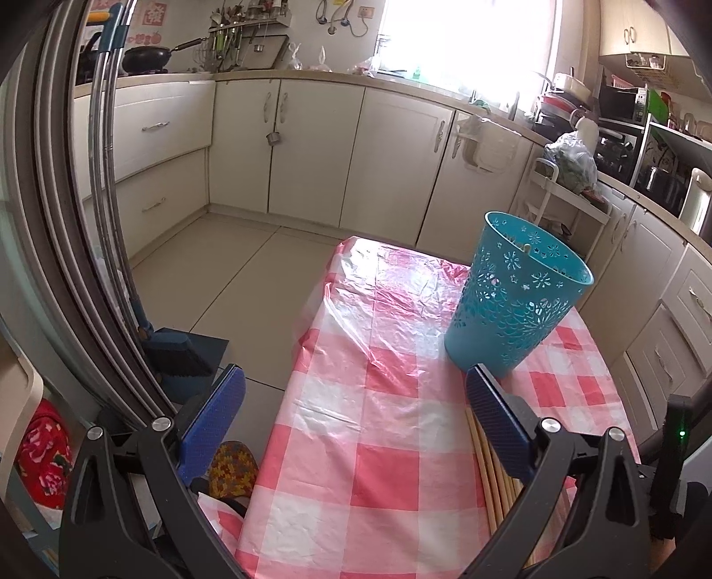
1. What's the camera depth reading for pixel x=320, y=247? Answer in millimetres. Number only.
1255
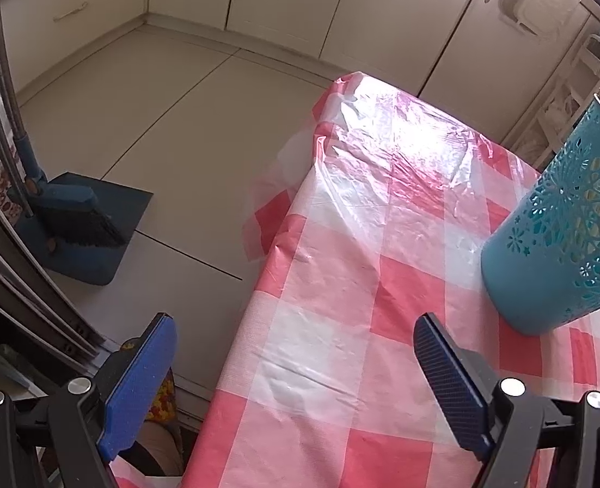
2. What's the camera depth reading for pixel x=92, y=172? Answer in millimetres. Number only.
681
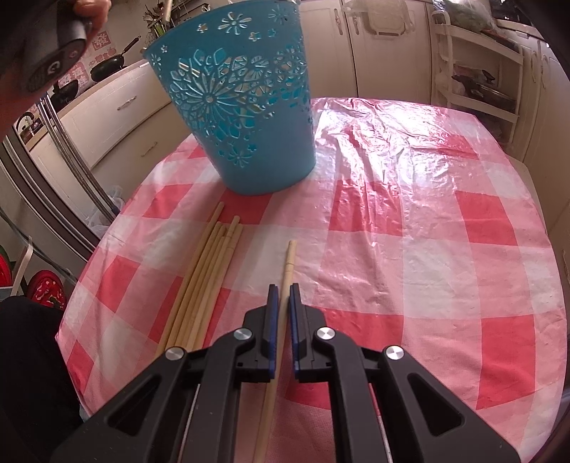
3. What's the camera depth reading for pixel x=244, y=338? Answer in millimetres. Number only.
77
